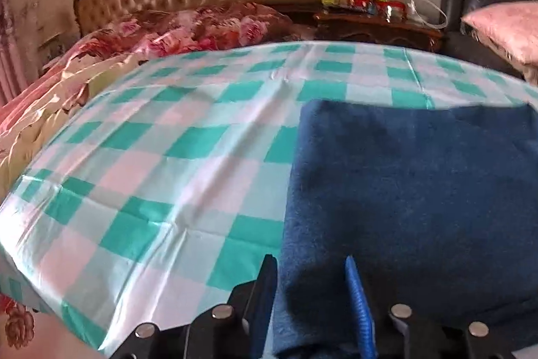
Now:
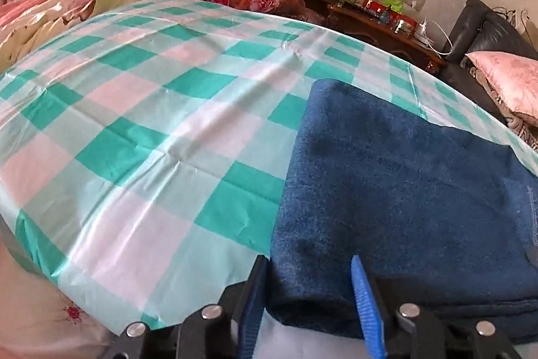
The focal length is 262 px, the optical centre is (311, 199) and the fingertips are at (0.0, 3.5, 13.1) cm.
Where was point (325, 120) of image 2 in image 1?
[314, 148]
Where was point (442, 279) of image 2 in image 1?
[469, 287]
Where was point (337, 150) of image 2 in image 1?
[332, 176]
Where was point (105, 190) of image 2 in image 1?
[129, 269]
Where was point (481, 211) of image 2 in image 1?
[507, 190]
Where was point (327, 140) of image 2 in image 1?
[319, 168]
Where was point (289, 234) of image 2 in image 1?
[290, 281]
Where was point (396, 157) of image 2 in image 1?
[399, 163]
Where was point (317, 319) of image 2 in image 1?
[329, 355]
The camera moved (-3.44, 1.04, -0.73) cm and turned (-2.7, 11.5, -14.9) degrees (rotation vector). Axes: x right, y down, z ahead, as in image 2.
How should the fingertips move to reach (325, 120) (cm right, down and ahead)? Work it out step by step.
Same point in image 1: (314, 148)
Lens distortion: small
With the camera's turn undone = (314, 148) rotated by (2.7, -11.5, 14.9) degrees = (276, 130)
Disparity in x = 276 - 325 = -49 px
Pixels from centre = 276 - 311 = -35 px
Depth = (focal length * move right - pixels from centre * move ahead) / disparity = (262 * (-3.44) - (-35) * (-0.73)) / (-49) = (-901.28 - 25.55) / (-49) = -926.83 / (-49) = 18.9 cm
Right of the camera ≈ 1.0 cm
Down from the camera ≈ -5.9 cm
Offset = (right, down, depth) - fingertips = (1.0, -5.9, 18.9) - (0.0, 3.5, 13.1) = (1.0, -9.4, 5.8) cm
Would closing now pinch that exact spot? no
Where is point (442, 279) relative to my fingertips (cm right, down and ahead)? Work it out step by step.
Same point in image 1: (469, 287)
Lens distortion: noticeable, but triangulation still works here
With the camera's turn undone = (469, 287) rotated by (2.7, -11.5, 14.9) degrees = (380, 294)
Disparity in x = 380 - 442 = -62 px
Pixels from centre = 380 - 311 = 69 px
Depth = (focal length * move right - pixels from centre * move ahead) / disparity = (262 * (-3.44) - 69 * (-0.73)) / (-62) = (-901.28 - (-50.37)) / (-62) = -850.91 / (-62) = 13.7 cm
Right of the camera ≈ 7.8 cm
Down from the camera ≈ 4.8 cm
Offset = (right, down, depth) - fingertips = (7.8, 4.8, 13.7) - (0.0, 3.5, 13.1) = (7.8, 1.3, 0.6) cm
Would closing now pinch that exact spot? no
